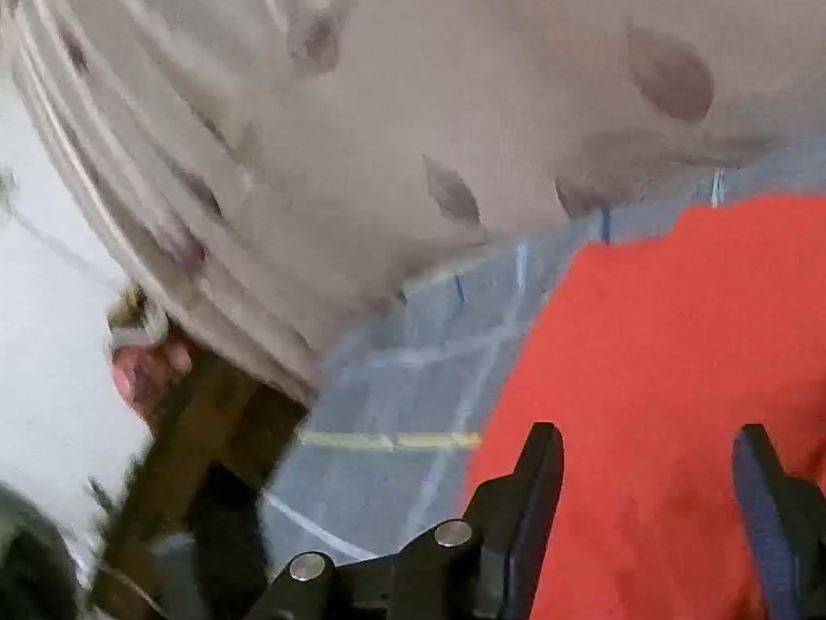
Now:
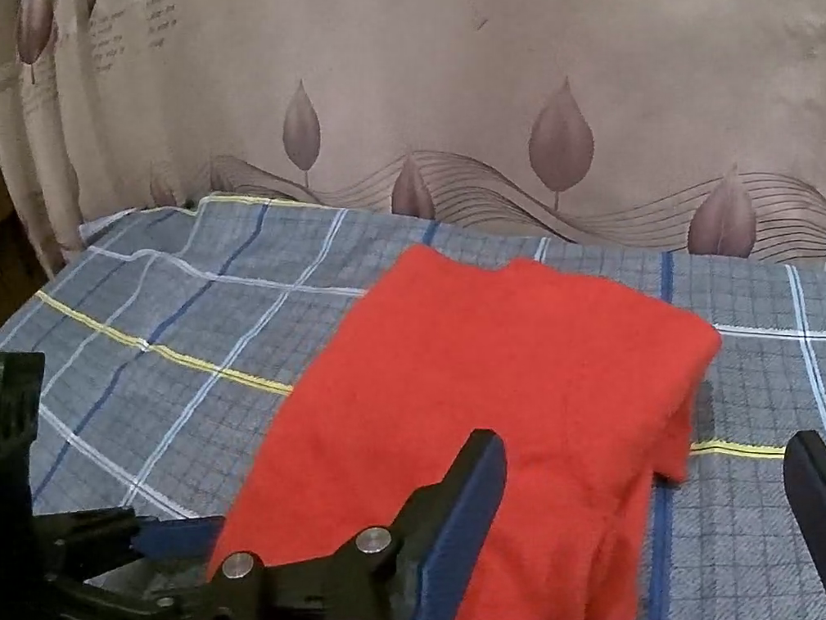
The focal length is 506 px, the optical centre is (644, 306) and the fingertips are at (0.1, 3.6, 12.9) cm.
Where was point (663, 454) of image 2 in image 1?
out of view
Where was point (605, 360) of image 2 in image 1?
[773, 299]
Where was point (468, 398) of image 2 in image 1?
[647, 393]
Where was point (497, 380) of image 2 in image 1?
[673, 364]
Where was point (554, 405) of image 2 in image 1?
[730, 373]
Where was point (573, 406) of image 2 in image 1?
[749, 369]
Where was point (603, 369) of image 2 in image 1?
[772, 311]
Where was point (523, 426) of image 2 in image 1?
[702, 411]
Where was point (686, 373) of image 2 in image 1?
out of view
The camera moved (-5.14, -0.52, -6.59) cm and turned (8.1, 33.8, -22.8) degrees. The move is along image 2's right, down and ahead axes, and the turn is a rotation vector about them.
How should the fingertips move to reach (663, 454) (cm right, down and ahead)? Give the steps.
In image 1: out of view, so can't triangulate
Depth ~ 24.7 cm
Right of the camera ~ 0.9 cm
Down from the camera ~ 7.5 cm
From the fingertips = (right, down, depth) - fingertips = (0.9, 7.5, 24.7) - (0.1, 3.6, 12.9) = (0.8, 3.9, 11.8) cm
Between the fingers? no
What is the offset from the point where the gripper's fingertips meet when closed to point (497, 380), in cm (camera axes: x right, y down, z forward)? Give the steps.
In image 1: (673, 364)
Lens distortion: small
With the camera's turn undone = (673, 364) rotated by (-8.1, -33.8, 22.8) degrees = (301, 395)
Disparity in x = 301 - 497 = -196 px
Pixels from centre = 301 - 644 = -343 px
Depth = (focal length * move right - pixels from centre * move ahead) / disparity = (506 * (-5.14) - (-343) * (-6.59)) / (-196) = (-2600.84 - 2260.37) / (-196) = -4861.21 / (-196) = 24.8 cm
Right of the camera ~ -7.5 cm
Down from the camera ~ 3.8 cm
From the fingertips = (right, down, depth) - fingertips = (-7.5, 3.8, 24.8) - (0.1, 3.6, 12.9) = (-7.6, 0.2, 11.9) cm
Between the fingers? no
